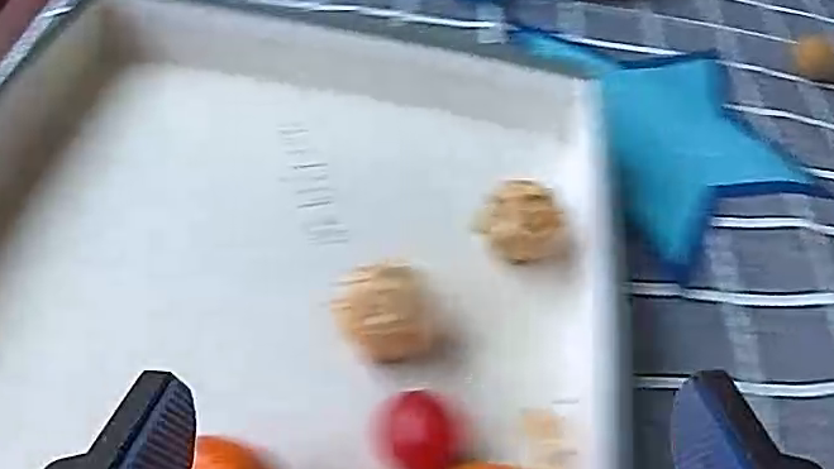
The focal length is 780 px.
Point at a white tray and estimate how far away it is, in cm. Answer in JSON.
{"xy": [166, 194], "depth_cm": 25.7}
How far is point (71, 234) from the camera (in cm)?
23.6
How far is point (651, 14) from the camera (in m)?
0.40
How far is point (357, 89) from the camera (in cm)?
30.7
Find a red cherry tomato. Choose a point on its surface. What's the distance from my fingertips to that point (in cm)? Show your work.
Where the fingertips would meet: pixel (430, 384), depth ≈ 13.1 cm
Red cherry tomato: pixel (419, 427), depth ≈ 18.6 cm
Forward = object depth - fingertip depth = 18.6 - 13.1 = 5.5 cm
Right of the fingertips ≈ -0.3 cm
Down from the fingertips ≈ 2.6 cm
Distance = sqrt(forward^2 + right^2 + down^2) = sqrt(5.5^2 + (-0.3)^2 + 2.6^2) = 6.1 cm
